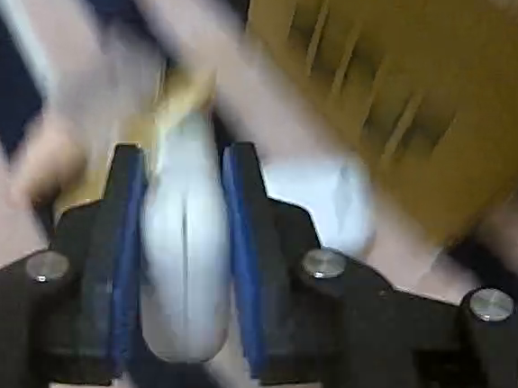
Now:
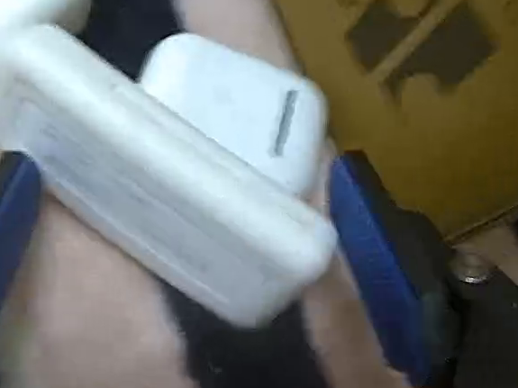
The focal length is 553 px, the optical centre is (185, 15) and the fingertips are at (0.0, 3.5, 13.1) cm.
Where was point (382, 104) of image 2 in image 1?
[402, 154]
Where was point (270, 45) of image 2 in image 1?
[319, 136]
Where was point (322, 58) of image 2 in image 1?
[356, 136]
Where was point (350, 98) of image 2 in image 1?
[381, 156]
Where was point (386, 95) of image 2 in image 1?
[402, 152]
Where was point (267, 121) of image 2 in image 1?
[334, 195]
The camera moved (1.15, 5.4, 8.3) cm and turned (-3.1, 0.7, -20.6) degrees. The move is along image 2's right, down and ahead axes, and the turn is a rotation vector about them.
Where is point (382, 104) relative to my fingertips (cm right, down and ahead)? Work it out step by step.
Match in image 1: (402, 154)
Lens distortion: too large to triangulate
Depth ~ 14.0 cm
Right of the camera ~ 5.3 cm
Down from the camera ~ 2.4 cm
Offset = (right, down, depth) - fingertips = (5.3, 2.4, 14.0) - (0.0, 3.5, 13.1) = (5.3, -1.1, 0.9) cm
Between the fingers? no
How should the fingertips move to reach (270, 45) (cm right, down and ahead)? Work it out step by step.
Match in image 1: (319, 136)
Lens distortion: too large to triangulate
Depth ~ 17.8 cm
Right of the camera = (x - centre x) * depth / focal length = (270 - 185) * 17.8 / 553 = 2.7 cm
Down from the camera = (y - centre y) * depth / focal length = (45 - 15) * 17.8 / 553 = 1.0 cm
Offset = (right, down, depth) - fingertips = (2.7, 1.0, 17.8) - (0.0, 3.5, 13.1) = (2.7, -2.5, 4.7) cm
Between the fingers? no
